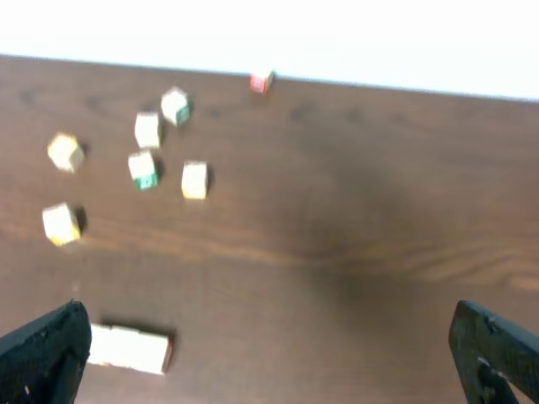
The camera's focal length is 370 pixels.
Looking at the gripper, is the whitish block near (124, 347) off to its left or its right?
left
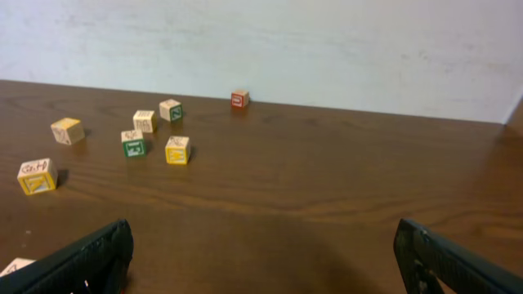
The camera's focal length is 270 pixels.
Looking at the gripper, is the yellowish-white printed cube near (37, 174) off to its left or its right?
left
